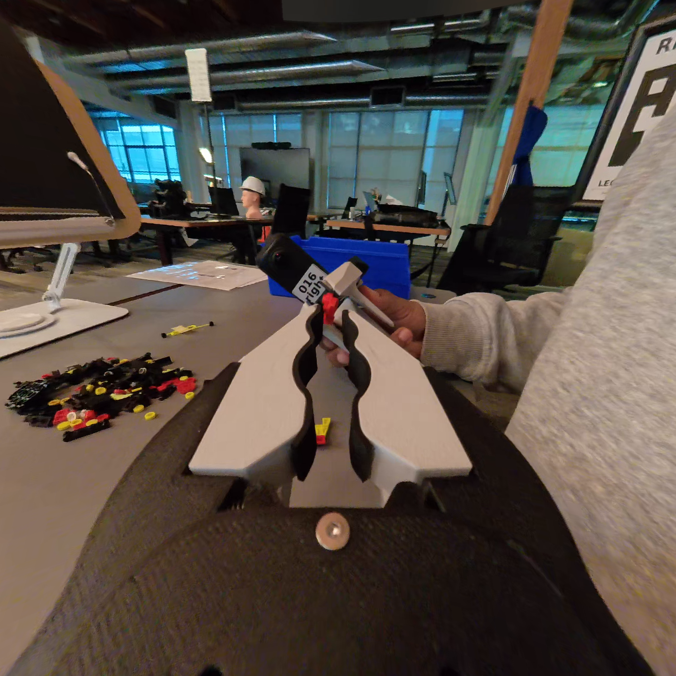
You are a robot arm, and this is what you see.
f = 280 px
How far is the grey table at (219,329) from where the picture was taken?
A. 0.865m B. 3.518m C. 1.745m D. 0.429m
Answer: D
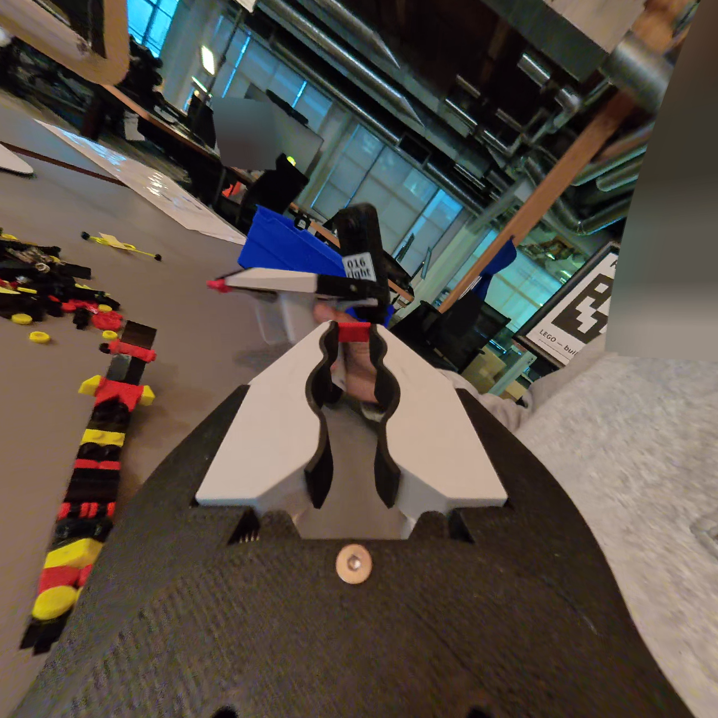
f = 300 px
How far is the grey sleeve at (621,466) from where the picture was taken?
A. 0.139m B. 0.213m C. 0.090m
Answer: B
